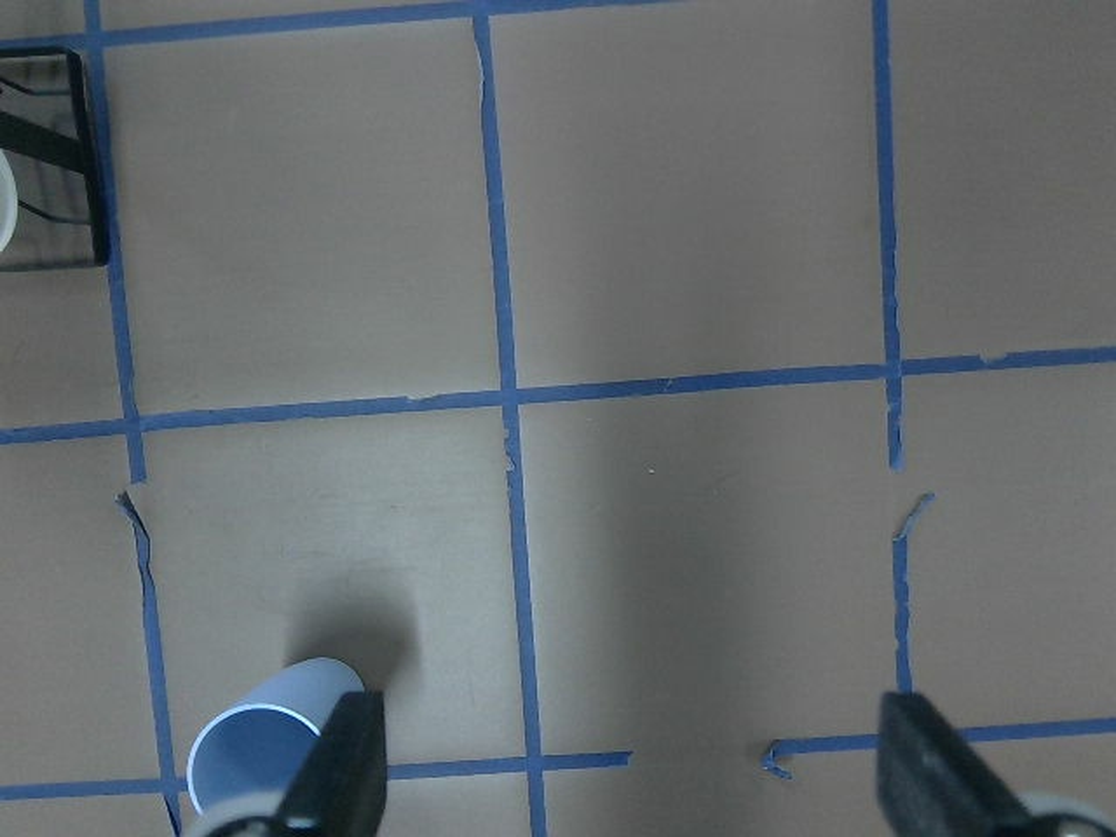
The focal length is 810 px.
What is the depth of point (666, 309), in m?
0.505
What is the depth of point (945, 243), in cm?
50.0
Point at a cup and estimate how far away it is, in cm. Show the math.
Position in the image: (250, 750)
Edge pixels: (191, 796), (355, 675)
Size in the image = sqrt((355 - 191)^2 + (796 - 675)^2) = 204 px
Physical size ≈ 11.3 cm
Depth = focal length * physical size / size in the image = 810 * 11.3 / 204 = 44.9 cm
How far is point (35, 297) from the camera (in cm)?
50.9
